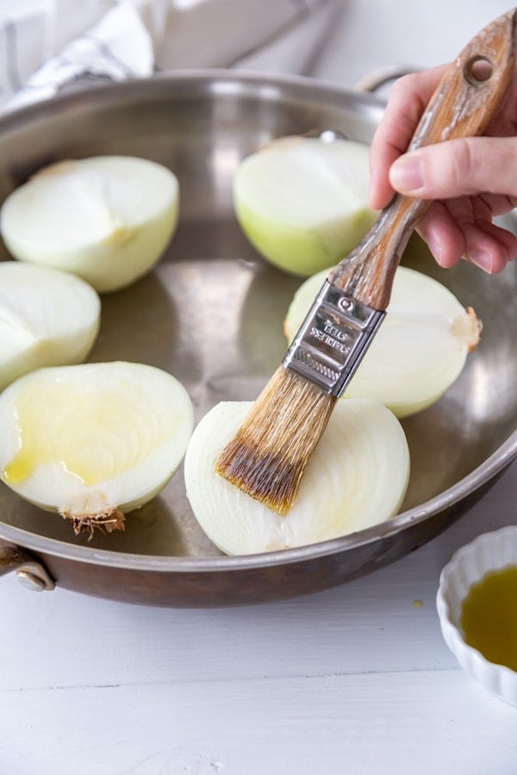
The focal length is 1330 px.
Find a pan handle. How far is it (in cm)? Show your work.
Location: (383, 77)
Edges: (353, 87), (419, 67)
Span in the image = √((419 − 353)² + (87 − 67)²) = 69 px
Physical span ≈ 3.3 cm
Depth = focal length × physical span / span in the image = 1330 × 3.3 / 69 = 63.6 cm
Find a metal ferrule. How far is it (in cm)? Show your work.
Location: (333, 339)
Edges: (312, 381), (353, 297)
Span in the image = √((353 − 312)² + (381 − 297)²) = 93 px
Physical span ≈ 3.4 cm
Depth = focal length × physical span / span in the image = 1330 × 3.4 / 93 = 48.6 cm
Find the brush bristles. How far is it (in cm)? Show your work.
Location: (277, 440)
Edges: (252, 495), (307, 380)
Span in the image = √((307 − 252)² + (495 − 380)²) = 127 px
Physical span ≈ 4.6 cm
Depth = focal length × physical span / span in the image = 1330 × 4.6 / 127 = 48.2 cm
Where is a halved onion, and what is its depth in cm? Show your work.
Location: (324, 490)
Edges: (189, 500), (408, 461)
Span in the image = √((408 − 189)² + (500 − 461)²) = 222 px
Physical span ≈ 8.1 cm
Depth = focal length × physical span / span in the image = 1330 × 8.1 / 222 = 48.5 cm
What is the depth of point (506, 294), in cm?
59.7
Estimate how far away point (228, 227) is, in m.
0.671
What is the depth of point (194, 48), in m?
0.739
